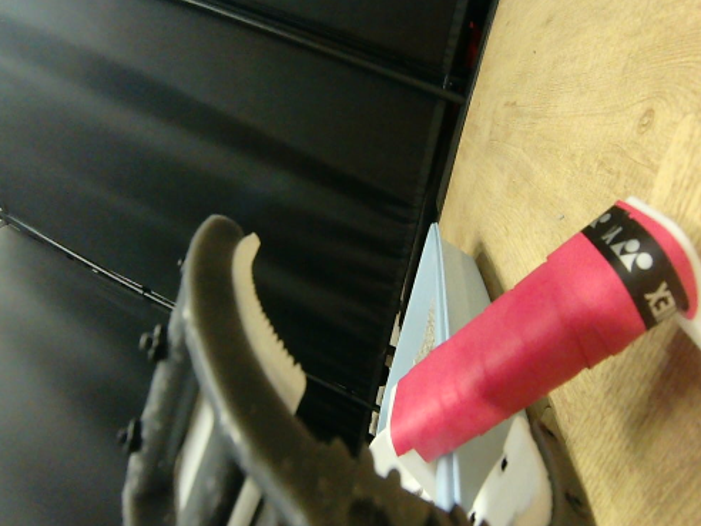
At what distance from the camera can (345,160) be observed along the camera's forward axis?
0.778 metres

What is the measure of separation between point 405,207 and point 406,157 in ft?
0.302

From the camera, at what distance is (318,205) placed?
81.3cm

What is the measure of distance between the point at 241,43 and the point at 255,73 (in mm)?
56

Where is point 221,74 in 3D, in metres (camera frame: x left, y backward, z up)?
(0.241, -0.770, 0.351)

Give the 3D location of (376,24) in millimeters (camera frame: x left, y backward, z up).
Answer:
(-45, -700, 410)

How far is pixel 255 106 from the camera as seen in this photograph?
0.776 meters

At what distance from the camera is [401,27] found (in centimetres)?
69.6

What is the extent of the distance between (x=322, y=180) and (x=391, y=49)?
26.2cm

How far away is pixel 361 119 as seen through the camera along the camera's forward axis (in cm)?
75.1

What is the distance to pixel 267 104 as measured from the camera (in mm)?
771

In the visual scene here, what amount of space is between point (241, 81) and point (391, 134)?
295 millimetres

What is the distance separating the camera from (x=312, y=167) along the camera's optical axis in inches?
31.17

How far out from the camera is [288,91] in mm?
757

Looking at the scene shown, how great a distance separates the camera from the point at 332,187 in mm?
796

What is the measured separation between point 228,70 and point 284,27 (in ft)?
0.428

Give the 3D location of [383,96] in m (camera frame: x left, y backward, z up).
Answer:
(-0.059, -0.731, 0.296)
